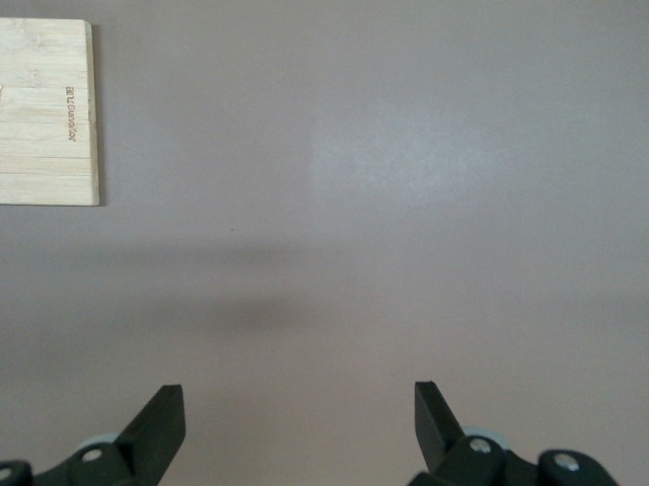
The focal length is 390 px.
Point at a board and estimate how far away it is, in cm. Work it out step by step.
Position in the image: (48, 122)
Endpoints: (49, 19), (49, 204)
Apparent size = 204 - 19 = 185 px
True size ≈ 23.5 cm
Distance = focal length * true size / apparent size = 390 * 23.5 / 185 = 49.5 cm
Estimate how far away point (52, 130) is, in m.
0.512
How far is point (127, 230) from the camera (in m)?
0.544
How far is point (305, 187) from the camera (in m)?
0.535
